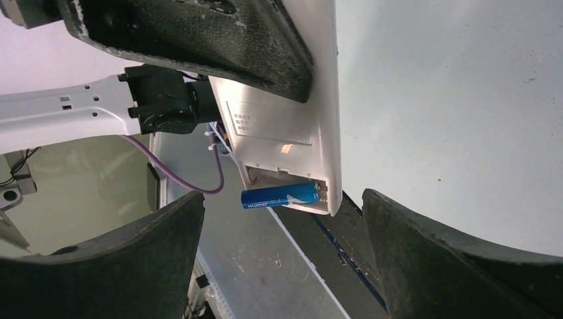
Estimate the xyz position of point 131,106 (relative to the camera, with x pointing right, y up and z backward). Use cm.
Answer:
(-18.3, 6.5, -34.0)

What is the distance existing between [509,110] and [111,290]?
0.788 feet

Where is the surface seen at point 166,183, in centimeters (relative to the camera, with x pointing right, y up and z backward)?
(-32.8, -6.5, -79.8)

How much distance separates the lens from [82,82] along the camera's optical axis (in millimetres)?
615

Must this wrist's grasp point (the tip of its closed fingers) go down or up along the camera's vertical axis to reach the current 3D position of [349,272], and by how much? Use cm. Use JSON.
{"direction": "down", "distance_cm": 11.3}

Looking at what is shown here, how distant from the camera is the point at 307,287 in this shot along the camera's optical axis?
1.307ft

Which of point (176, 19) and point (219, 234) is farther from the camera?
point (219, 234)

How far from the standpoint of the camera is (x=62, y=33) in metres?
0.540

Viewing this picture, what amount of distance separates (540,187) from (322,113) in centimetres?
18.0

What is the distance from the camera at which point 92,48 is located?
586 mm

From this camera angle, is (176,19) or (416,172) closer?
(176,19)

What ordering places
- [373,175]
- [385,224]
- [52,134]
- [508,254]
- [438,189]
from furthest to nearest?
1. [52,134]
2. [373,175]
3. [438,189]
4. [385,224]
5. [508,254]

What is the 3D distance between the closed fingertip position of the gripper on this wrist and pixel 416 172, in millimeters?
155

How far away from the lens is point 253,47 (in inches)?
3.54

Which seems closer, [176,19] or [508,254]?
[508,254]

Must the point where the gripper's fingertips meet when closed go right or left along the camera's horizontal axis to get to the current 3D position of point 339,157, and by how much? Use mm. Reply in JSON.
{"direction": "right", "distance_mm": 25}

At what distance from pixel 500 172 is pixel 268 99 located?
0.620 feet

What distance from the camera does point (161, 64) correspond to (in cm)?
9.9

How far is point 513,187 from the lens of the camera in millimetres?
199

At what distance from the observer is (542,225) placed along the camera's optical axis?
19.1 cm

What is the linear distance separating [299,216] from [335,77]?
29.8cm

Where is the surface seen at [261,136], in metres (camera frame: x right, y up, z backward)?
(-0.010, 0.010, -0.125)

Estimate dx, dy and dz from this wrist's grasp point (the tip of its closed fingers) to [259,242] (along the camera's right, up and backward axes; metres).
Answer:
(-0.039, -0.118, -0.324)

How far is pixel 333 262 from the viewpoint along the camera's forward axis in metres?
0.347

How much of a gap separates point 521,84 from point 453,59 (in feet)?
0.154

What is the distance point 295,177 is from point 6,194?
0.859m

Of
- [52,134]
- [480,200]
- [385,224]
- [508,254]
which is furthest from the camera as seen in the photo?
[52,134]
